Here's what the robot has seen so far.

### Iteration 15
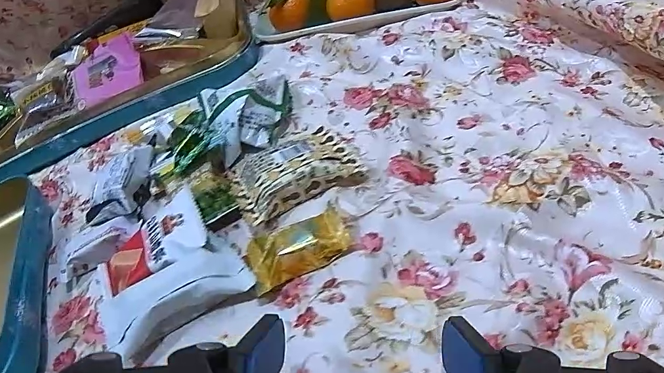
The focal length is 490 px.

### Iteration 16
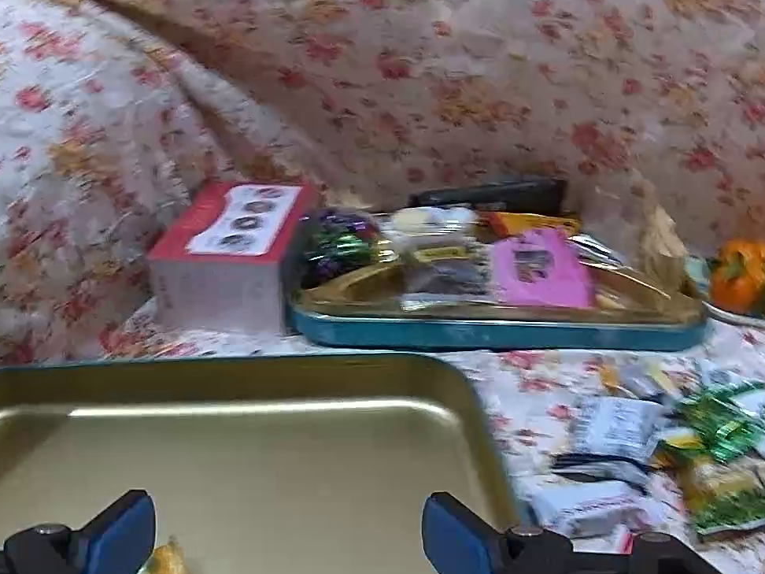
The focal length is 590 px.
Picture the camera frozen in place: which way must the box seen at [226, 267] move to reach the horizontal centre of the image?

right

